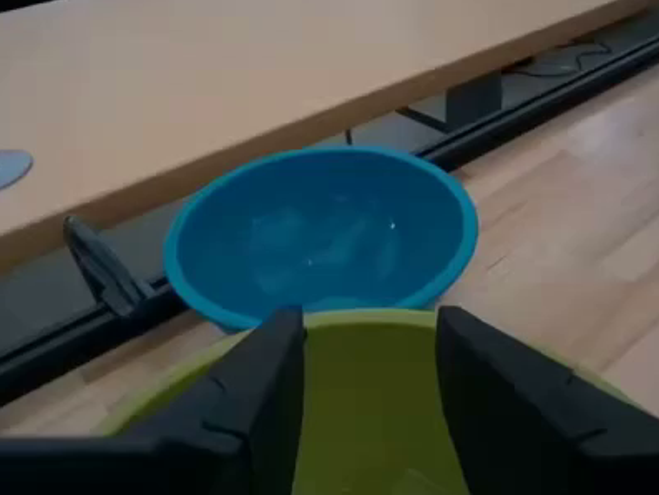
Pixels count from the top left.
Can you tell how far the surface at (307, 220) is from the camera?
A: 12.7 in
B: 27.9 in
A: 12.7 in

Can you tell how far the surface at (553, 185) is from the camera?
A: 15.1 in
B: 8.1 in
C: 4.4 in
D: 2.4 in
A: 15.1 in

Can you tell how far the surface at (281, 188) is from the camera?
A: 26.2 in
B: 111.0 in
C: 12.7 in
D: 53.9 in
C: 12.7 in

